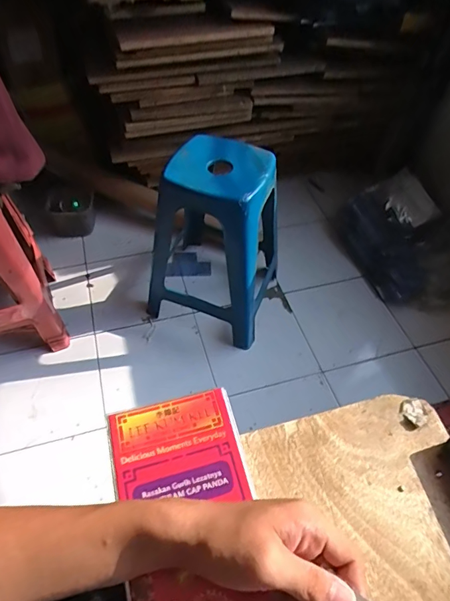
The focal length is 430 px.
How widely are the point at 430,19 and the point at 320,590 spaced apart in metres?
2.012

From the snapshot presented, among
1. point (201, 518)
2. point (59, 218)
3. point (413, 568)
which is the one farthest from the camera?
point (59, 218)

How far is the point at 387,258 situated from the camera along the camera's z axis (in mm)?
1659

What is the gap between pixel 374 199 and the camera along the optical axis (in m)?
1.830

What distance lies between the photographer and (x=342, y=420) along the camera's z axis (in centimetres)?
43.8

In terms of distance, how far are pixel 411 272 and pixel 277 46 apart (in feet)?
2.972

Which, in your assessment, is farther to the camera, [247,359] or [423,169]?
[423,169]

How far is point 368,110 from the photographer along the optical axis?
1.896 metres

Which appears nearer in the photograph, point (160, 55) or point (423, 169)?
point (160, 55)

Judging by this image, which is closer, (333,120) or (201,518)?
(201,518)

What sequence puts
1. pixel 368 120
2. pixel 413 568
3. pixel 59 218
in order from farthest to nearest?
pixel 368 120 > pixel 59 218 > pixel 413 568

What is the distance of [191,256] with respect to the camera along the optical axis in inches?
65.78

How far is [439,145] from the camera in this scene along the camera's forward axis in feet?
5.566

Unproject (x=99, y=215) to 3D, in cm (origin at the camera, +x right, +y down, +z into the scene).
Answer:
(-51.9, -35.2, 178.2)

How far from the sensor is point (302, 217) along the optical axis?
1.798m

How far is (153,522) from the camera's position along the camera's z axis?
29.5cm

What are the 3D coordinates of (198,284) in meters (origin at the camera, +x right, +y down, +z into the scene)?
(-0.101, -0.060, 1.659)

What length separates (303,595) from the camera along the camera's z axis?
0.264m

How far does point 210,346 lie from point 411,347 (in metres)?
0.663

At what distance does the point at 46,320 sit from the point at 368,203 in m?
1.342

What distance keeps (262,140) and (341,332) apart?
81.3cm

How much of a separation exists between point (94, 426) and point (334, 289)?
0.941 metres

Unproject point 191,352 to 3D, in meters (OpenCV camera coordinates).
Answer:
(-0.109, 0.167, 1.402)
